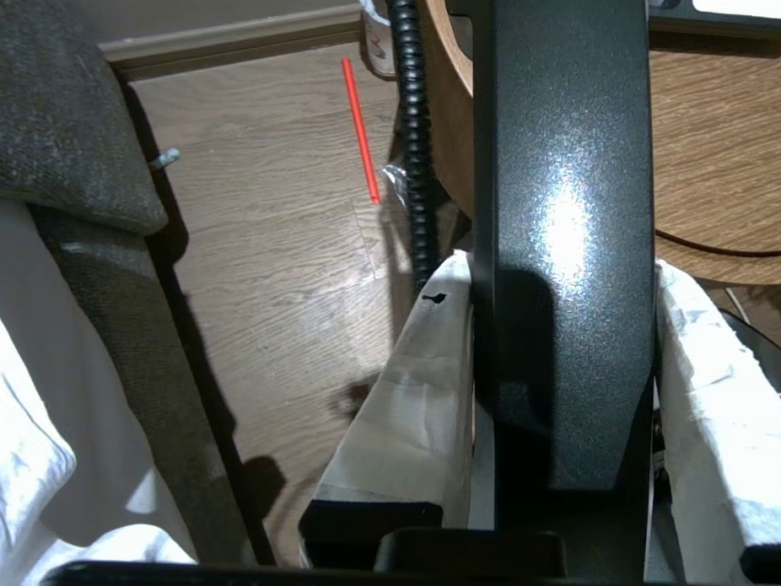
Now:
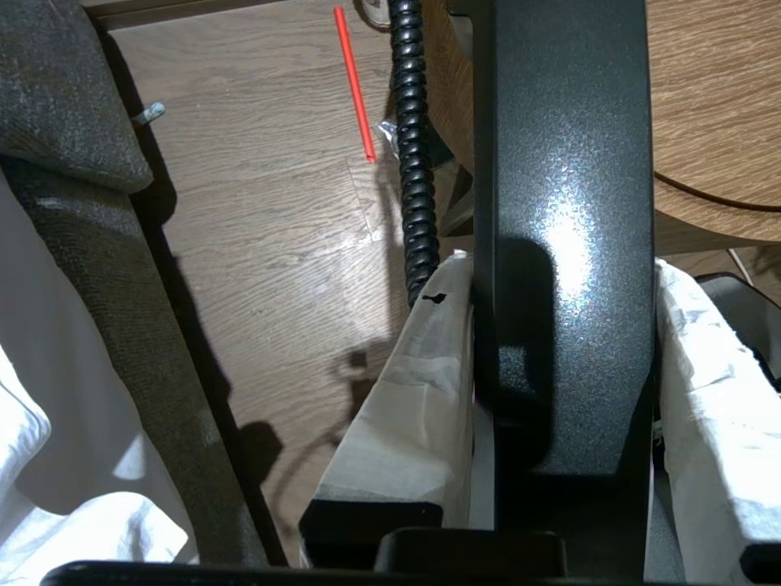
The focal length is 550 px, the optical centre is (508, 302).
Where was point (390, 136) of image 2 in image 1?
[394, 178]
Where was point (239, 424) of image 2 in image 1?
[243, 459]
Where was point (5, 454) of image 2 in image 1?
[35, 487]
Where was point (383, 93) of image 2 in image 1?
[387, 137]
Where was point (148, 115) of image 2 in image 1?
[163, 160]
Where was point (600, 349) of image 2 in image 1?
moved
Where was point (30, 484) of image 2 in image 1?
[53, 517]
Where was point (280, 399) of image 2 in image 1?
[283, 433]
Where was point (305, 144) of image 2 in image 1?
[312, 186]
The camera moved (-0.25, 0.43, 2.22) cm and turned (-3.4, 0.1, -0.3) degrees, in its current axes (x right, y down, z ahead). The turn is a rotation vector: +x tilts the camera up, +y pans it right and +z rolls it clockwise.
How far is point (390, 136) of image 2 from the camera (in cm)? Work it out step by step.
Match in image 1: (394, 178)
Lens distortion: small
Without the rotation = (394, 178) rotated by (3.4, -0.1, 0.3) degrees = (392, 143)
Shift in y = 143 − 136 = 7 px, too small to triangulate
Depth by eye ≈ 82.2 cm
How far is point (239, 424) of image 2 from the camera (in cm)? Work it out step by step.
Match in image 1: (243, 459)
Lens distortion: small
Without the rotation = (243, 459) rotated by (3.4, -0.1, 0.3) degrees = (245, 423)
Shift in x = 245 − 239 = 6 px, too small to triangulate
Depth by eye ≈ 77.6 cm
